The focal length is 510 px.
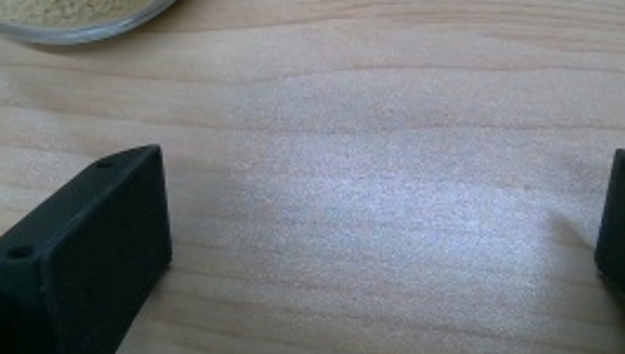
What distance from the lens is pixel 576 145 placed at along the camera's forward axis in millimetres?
70

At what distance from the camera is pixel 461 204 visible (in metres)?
0.067

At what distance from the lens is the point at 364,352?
2.38 inches

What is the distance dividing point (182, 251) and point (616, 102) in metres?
0.065

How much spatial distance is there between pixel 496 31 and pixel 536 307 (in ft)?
0.140

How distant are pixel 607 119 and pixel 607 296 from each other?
26mm

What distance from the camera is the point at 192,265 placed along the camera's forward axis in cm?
6.6

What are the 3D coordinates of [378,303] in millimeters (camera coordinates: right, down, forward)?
(8, 15, 63)

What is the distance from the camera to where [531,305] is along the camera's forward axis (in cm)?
6.2

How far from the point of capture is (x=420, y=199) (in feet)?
0.222

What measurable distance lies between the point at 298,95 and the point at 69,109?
34mm

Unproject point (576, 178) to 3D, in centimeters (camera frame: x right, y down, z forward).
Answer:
(3.6, 0.0, 6.8)

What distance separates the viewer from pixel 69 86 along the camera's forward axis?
78mm

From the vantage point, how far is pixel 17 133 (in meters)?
0.075

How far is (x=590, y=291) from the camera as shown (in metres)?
0.062

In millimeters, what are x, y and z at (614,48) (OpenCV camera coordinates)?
(48, -20, 77)

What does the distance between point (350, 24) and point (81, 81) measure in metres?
0.042
